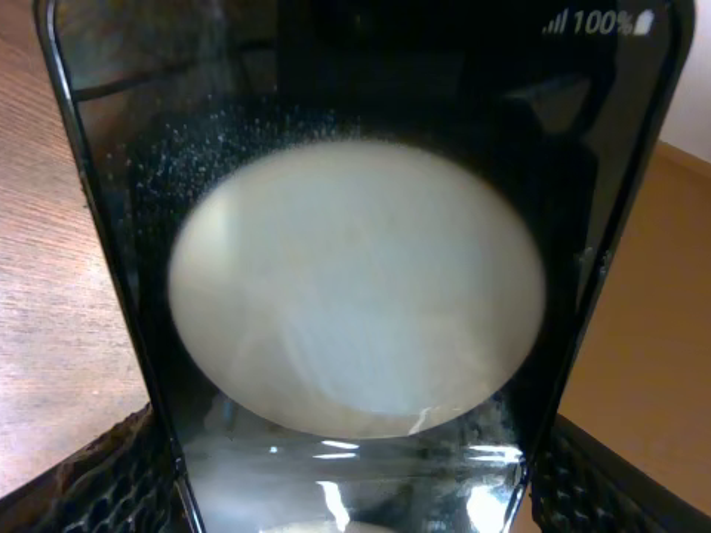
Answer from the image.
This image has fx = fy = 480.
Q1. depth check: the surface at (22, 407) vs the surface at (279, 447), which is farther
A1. surface at (22, 407)

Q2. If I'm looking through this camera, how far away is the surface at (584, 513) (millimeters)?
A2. 79

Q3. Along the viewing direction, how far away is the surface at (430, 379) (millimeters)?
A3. 82

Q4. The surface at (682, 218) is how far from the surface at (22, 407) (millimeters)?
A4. 928

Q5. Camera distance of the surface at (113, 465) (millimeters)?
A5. 74

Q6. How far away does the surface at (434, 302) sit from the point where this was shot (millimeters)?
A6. 73

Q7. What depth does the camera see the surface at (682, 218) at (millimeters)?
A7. 804

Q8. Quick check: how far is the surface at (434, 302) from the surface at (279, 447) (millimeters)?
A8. 45

